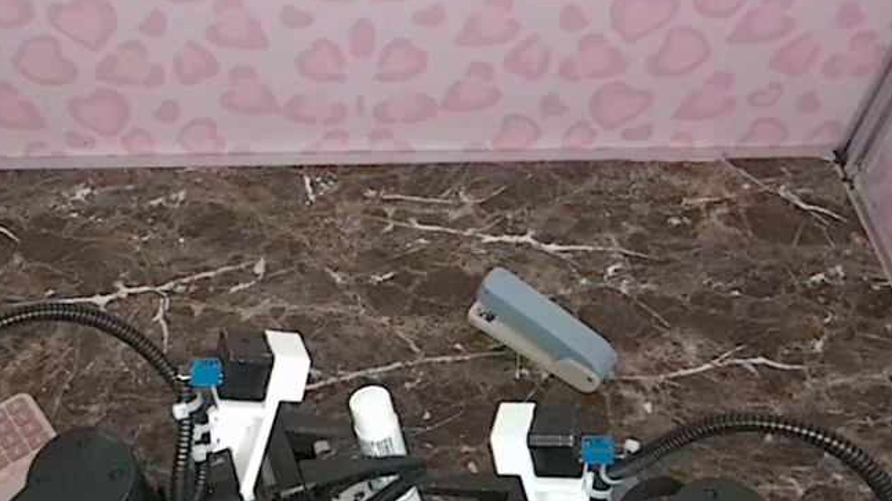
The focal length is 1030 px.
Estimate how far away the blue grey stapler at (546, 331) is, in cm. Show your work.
Actual size ~ 15.0 cm
Endpoints: (479, 291), (612, 371)
Size in pixels = sqrt((612 - 479)**2 + (371 - 291)**2) = 155 px
Distance = focal length * actual size / size in pixels = 1030 * 15.0 / 155 = 99.7 cm
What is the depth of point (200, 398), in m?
0.56
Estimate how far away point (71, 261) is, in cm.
114.3
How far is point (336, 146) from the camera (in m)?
1.26
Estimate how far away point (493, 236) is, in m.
1.16
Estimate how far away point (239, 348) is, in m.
0.56
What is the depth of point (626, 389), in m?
1.03
